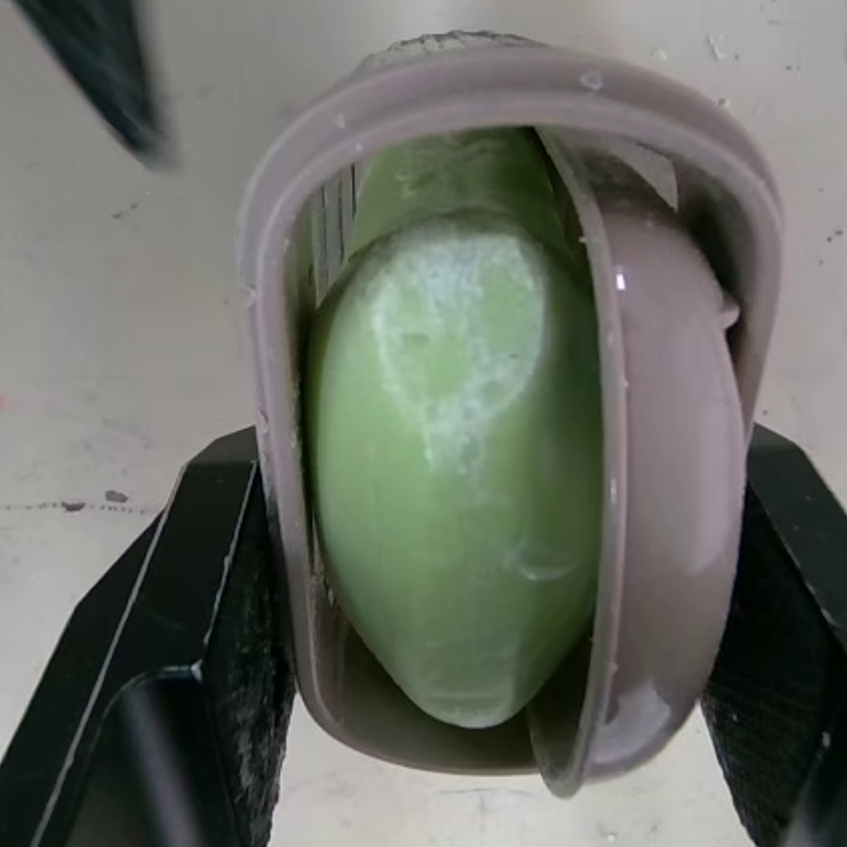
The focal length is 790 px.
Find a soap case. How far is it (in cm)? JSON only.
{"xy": [663, 301], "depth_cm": 5.5}
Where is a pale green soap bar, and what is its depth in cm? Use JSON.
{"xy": [455, 435], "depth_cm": 5.8}
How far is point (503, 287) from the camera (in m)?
0.057
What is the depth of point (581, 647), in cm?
6.6
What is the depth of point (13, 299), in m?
0.135
